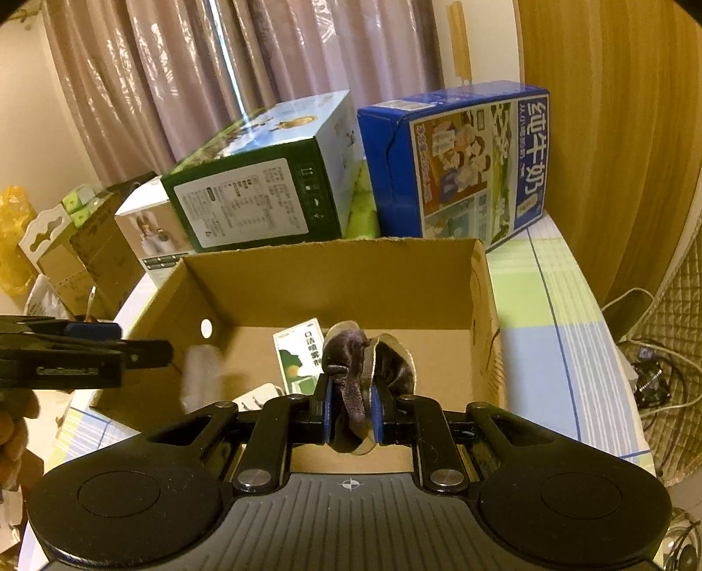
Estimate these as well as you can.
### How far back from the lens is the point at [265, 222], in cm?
35.9 cm

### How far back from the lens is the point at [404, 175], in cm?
32.5 cm

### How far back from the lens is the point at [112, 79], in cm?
99.6 cm

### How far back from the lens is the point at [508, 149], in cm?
35.8 cm

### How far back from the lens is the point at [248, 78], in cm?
104.6 cm

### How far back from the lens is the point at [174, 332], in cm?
34.5 cm

